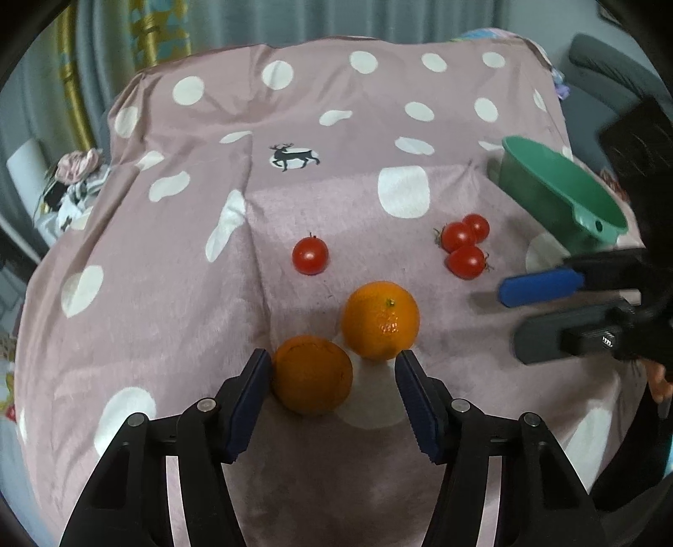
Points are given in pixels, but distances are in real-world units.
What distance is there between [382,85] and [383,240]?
0.477 m

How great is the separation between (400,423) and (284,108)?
563mm

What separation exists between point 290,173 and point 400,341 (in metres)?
0.256

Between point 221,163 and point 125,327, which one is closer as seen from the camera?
point 125,327

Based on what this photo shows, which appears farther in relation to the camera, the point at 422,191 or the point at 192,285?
the point at 422,191

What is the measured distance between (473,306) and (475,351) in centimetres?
3.8

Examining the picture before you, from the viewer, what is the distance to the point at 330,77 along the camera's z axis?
1.390 ft

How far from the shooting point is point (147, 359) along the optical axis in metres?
0.149

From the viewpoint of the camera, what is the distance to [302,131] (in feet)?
1.330

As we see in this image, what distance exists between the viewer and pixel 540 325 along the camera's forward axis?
0.069m

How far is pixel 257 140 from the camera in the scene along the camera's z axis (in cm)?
38.7

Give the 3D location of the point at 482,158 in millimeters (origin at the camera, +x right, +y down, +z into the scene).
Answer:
(207, -180, 287)

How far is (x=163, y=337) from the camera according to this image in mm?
162

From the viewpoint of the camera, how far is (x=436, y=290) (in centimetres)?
19.0

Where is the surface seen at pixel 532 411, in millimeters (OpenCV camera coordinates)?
(132, 82, 120)

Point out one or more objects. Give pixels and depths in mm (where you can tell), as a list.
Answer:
- single tomato [310,256]: 188 mm
- brighter orange [381,320]: 131 mm
- green bowl [560,189]

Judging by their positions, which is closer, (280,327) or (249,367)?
(249,367)

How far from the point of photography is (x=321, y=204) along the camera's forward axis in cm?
23.1
